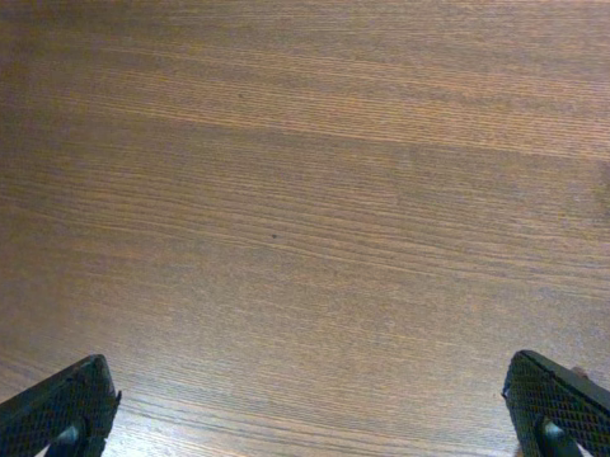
**Can you tell how far the spot at (104, 103) is from the camera in cm?**
39.7

**which is nearer, the spot at (308, 420) or the spot at (18, 154)**
spot at (308, 420)

**From this vantage point, how far off is the spot at (229, 109) in cm?**
37.3

